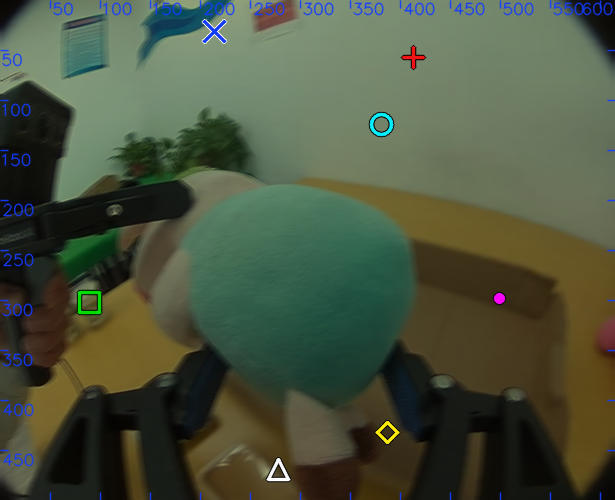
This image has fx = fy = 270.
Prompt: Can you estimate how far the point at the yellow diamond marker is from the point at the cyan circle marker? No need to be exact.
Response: 84 cm

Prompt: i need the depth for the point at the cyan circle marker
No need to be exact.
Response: 78 cm

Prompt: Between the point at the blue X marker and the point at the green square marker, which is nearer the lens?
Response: the point at the green square marker

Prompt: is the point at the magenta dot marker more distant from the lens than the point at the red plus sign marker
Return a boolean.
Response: false

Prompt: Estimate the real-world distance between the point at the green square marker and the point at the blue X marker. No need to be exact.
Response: 126 cm

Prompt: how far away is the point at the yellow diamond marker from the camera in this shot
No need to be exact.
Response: 22 cm

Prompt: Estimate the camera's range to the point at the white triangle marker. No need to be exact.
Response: 20 cm

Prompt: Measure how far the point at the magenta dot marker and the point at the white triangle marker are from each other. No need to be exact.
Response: 42 cm

